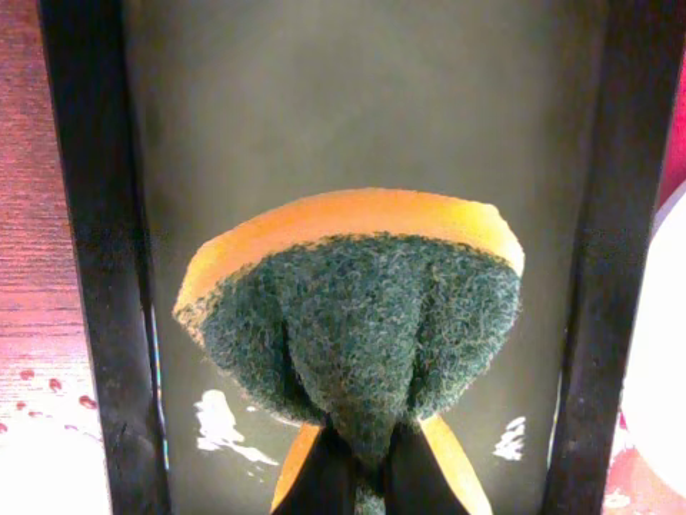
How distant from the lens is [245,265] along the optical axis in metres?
0.068

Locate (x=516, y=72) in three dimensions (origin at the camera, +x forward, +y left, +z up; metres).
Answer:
(0.170, -0.066, 0.070)

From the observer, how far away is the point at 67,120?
14.6 centimetres

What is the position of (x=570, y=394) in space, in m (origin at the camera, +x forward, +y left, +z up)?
(0.192, -0.098, -0.059)

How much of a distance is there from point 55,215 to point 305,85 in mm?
113

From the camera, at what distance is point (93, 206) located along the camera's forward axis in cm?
15.9

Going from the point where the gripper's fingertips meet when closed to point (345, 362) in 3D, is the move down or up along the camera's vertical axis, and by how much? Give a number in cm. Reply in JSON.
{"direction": "up", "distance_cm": 1.8}

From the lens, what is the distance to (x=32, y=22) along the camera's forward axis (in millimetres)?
176

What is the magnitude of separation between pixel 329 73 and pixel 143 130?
73 millimetres

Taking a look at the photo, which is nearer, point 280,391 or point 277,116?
point 280,391

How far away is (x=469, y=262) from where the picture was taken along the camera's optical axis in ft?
0.217

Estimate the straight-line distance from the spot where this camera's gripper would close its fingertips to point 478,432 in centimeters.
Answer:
13.3

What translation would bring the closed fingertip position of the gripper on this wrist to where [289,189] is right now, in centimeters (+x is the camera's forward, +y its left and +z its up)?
(8.9, 2.6, 6.0)

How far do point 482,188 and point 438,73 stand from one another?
4.7 cm

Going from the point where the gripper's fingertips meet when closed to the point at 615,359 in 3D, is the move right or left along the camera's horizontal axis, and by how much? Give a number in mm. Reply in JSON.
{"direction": "right", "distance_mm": 95}

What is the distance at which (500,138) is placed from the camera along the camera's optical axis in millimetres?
176

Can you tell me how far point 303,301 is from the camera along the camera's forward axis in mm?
69

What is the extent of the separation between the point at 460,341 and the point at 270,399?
0.032 meters

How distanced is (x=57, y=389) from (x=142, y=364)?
0.052 m

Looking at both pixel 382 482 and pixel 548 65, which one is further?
pixel 548 65

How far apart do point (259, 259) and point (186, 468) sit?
0.183 m

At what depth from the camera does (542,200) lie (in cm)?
18.1

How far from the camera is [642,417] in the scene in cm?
19.7

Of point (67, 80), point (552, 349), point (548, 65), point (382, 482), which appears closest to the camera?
point (382, 482)

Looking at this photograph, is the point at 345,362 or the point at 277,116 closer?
the point at 345,362

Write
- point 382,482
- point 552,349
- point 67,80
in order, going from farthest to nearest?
point 552,349 > point 67,80 > point 382,482

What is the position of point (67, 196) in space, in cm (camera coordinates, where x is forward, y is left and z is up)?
(14.7, 8.4, 1.9)
